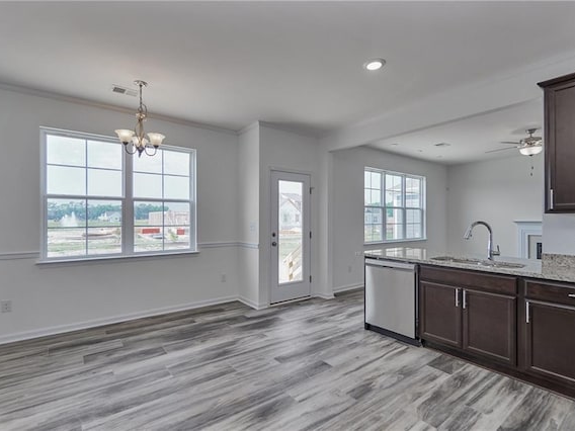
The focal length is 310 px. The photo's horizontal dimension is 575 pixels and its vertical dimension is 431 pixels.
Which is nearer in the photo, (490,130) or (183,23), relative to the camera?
(183,23)

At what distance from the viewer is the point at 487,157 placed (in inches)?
278

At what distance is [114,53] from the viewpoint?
2605mm

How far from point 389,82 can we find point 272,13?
1597mm

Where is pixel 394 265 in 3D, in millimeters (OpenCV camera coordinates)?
(1175, 552, 3402)

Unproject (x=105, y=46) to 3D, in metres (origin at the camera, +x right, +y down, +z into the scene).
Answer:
(-1.50, -1.40, 2.50)

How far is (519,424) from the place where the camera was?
2039 millimetres

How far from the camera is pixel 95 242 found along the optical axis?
151 inches

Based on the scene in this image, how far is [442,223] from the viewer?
26.4ft

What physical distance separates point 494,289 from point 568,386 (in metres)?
0.79

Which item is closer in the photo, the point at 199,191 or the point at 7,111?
the point at 7,111

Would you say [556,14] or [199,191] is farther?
[199,191]

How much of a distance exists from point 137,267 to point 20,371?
5.32 ft

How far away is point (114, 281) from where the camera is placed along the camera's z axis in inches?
154

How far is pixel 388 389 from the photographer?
244cm

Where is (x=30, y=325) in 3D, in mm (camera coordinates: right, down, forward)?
(-2873, 1228, 3378)

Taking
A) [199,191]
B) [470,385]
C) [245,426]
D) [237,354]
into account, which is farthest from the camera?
[199,191]

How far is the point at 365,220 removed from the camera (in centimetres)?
624

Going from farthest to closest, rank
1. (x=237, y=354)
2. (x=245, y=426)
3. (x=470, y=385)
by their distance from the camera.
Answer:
1. (x=237, y=354)
2. (x=470, y=385)
3. (x=245, y=426)

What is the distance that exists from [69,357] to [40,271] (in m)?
1.14

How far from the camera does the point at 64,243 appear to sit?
11.9 ft

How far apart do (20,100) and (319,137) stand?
4.02 metres

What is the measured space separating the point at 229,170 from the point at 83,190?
2.03 metres
